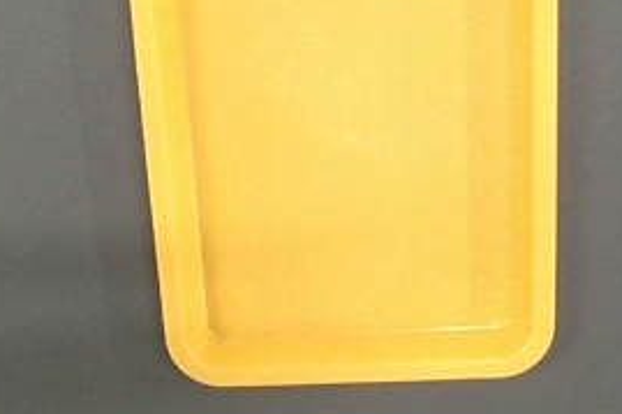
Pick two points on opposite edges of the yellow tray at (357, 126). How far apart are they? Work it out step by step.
Actual size ≈ 26.5 cm
Edge pixels: (144, 139), (558, 121)
Size in pixels = √((558 - 144)² + (139 - 121)²) = 414 px
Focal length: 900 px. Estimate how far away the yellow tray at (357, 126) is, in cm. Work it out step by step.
Depth = focal length × actual size / size in pixels = 900 × 26.5 / 414 = 57.6 cm
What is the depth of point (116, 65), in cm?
60.2
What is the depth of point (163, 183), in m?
0.59
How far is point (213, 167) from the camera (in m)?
0.61
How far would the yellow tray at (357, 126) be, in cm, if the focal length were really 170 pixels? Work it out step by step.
Depth = focal length × actual size / size in pixels = 170 × 26.5 / 414 = 10.9 cm
